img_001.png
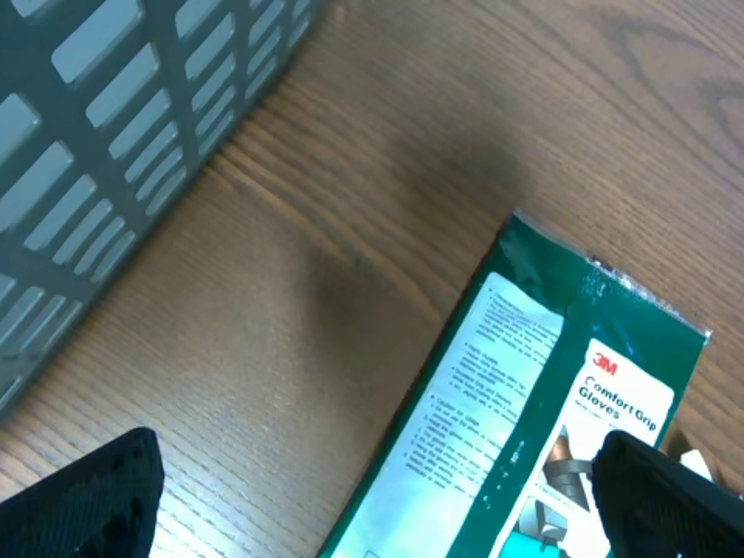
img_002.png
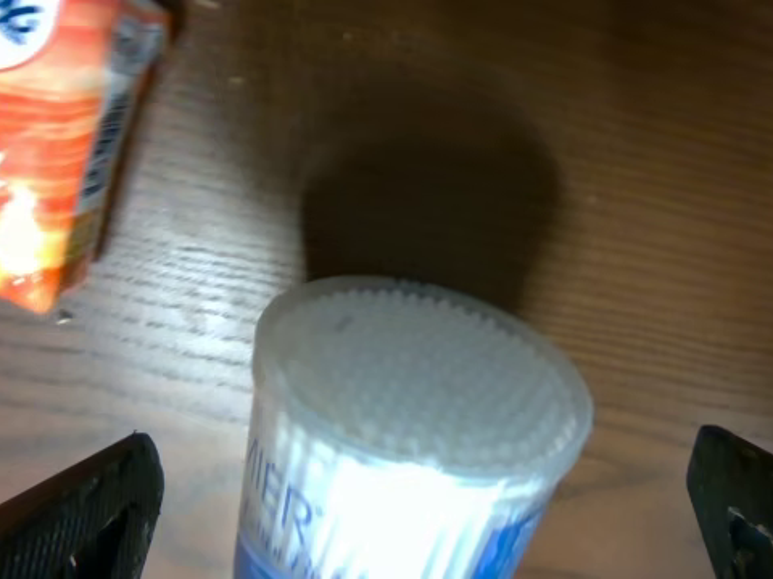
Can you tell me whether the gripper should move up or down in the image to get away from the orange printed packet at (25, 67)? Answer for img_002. down
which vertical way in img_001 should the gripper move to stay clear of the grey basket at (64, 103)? down
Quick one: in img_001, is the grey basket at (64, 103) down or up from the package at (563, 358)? up
